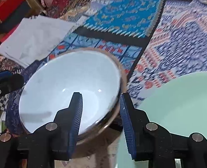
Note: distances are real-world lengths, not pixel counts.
Measure the spot at pixel <38, 12> to the spot at pixel <110, 19>, straight line.
Answer: About 84.1 centimetres
Answer this for the image: the spot at pixel <110, 19> closer to the camera than the spot at pixel <21, 4>? (yes/no)
Answer: Yes
Give the 3D distance separating the spot at pixel <173, 86> and the spot at pixel <127, 17>.
Answer: About 23.6 centimetres
Find the distance between the spot at pixel <160, 92> and the spot at pixel <191, 23>.
Answer: About 17.6 centimetres
